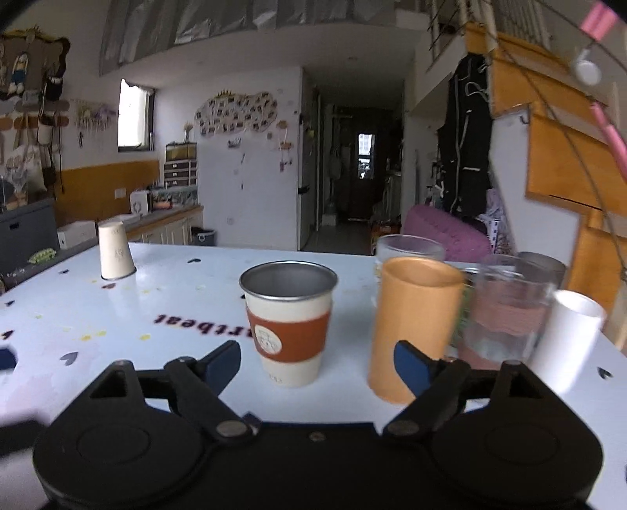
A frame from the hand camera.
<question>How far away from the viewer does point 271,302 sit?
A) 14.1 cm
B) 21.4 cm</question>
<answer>B) 21.4 cm</answer>
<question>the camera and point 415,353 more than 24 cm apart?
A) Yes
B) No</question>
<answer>B) No</answer>
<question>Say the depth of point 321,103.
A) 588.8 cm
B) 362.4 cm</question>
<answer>B) 362.4 cm</answer>
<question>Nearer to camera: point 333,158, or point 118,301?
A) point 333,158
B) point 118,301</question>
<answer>B) point 118,301</answer>
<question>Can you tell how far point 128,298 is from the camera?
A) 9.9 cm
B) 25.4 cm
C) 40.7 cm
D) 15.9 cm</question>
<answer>C) 40.7 cm</answer>
